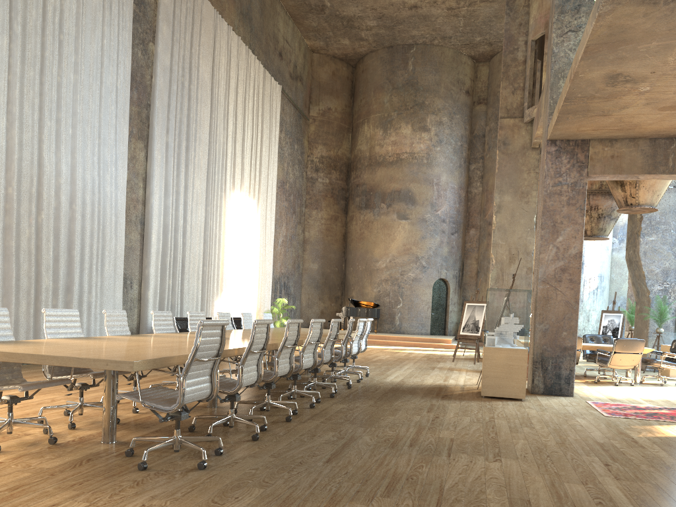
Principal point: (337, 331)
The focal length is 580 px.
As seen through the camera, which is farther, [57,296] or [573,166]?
[57,296]

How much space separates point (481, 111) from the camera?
23770 millimetres

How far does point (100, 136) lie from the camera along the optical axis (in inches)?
421

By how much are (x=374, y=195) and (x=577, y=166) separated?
48.9 ft

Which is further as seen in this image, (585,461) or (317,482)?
(585,461)

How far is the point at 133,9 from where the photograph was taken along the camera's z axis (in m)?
11.8

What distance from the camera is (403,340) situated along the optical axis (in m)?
20.6

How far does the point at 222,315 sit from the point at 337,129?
17.6 metres

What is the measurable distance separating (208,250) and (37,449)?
11411mm

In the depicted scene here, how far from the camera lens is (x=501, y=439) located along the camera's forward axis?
17.8 ft

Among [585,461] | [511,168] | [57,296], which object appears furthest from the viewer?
[511,168]

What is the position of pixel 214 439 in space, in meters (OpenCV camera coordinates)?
(-0.92, 0.80, 4.31)

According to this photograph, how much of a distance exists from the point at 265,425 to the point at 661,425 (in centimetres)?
456

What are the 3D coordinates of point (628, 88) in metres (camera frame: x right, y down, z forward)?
(3.34, -2.81, 6.68)

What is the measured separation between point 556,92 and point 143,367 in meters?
7.78

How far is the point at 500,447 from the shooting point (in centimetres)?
507

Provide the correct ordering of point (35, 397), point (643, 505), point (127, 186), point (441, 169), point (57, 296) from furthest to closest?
point (441, 169), point (127, 186), point (57, 296), point (35, 397), point (643, 505)

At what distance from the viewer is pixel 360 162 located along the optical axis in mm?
23720

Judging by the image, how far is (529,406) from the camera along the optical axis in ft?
25.0

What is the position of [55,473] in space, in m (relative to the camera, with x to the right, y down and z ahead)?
(-1.82, 0.91, 3.72)

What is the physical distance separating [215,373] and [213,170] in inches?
471

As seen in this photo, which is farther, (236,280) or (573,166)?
(236,280)

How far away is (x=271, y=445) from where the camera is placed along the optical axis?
4.76 m
